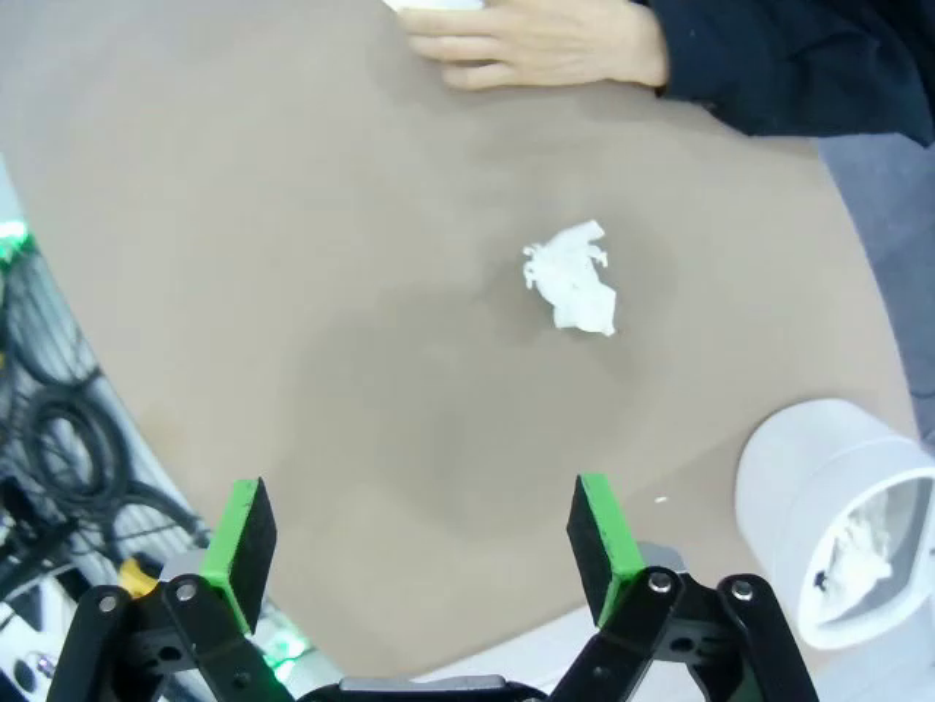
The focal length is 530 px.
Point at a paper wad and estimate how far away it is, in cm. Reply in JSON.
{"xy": [573, 284], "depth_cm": 34.5}
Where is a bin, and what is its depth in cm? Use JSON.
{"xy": [846, 522], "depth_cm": 25.2}
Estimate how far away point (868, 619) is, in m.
0.257
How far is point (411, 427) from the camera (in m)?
0.390
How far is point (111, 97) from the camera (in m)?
0.344
